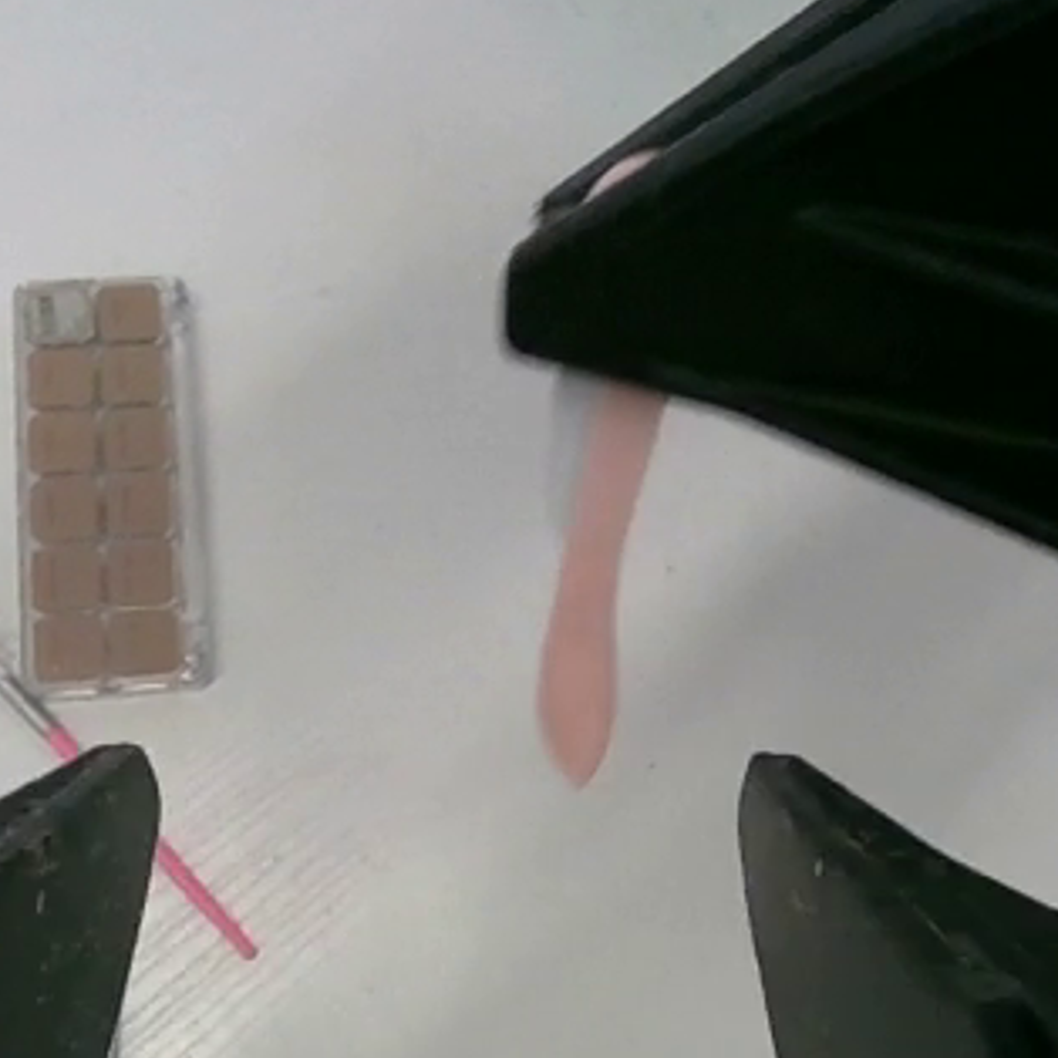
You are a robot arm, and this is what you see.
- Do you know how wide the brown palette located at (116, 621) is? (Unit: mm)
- 49 millimeters
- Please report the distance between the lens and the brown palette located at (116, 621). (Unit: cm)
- 37.1 centimeters
